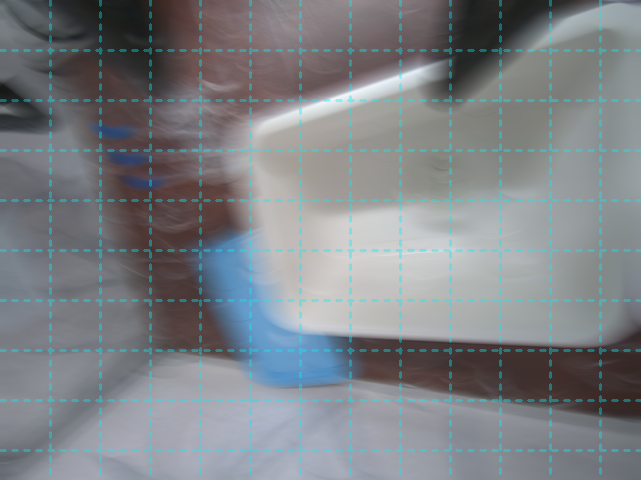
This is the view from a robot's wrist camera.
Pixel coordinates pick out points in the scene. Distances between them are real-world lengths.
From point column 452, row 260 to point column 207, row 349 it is 61.0 cm.
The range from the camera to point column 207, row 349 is 68.5 cm.
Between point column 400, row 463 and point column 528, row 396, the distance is 22.7 cm.
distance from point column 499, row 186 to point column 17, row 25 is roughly 99.9 cm
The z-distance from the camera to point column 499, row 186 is 37.3 cm.
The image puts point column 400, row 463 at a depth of 43.8 cm.
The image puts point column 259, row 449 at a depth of 49.2 cm.
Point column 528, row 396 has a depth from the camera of 44.8 cm.
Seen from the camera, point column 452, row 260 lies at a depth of 39.8 cm.
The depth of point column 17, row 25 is 55.6 cm.
